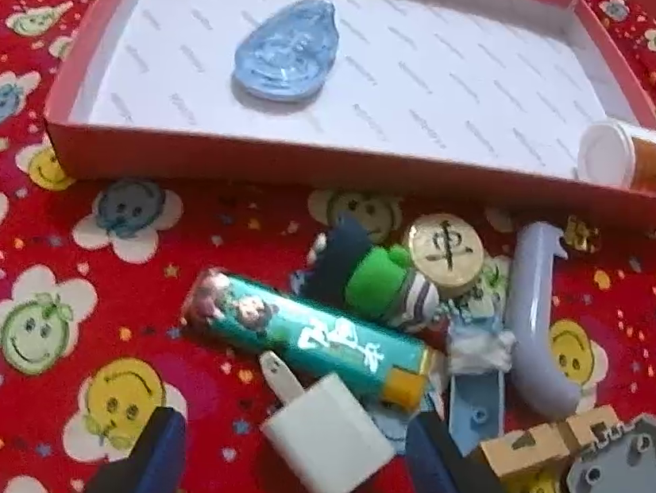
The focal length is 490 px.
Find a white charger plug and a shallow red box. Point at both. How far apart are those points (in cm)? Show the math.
White charger plug: pixel (326, 439), depth ~ 12.4 cm
Shallow red box: pixel (336, 157), depth ~ 15.8 cm
Difference in the image plane ~ 8.4 cm
Depth difference = 15.8 - 12.4 = 3.4 cm
Distance = sqrt(difference in the image plane**2 + depth difference**2) = sqrt(8.4**2 + 3.4**2) = 9.1 cm
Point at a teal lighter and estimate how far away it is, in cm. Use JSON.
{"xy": [304, 335], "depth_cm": 15.0}
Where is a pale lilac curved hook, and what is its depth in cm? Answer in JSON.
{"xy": [532, 324], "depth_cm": 15.1}
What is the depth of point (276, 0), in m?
0.234
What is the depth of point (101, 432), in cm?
14.2
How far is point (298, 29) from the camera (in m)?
0.204
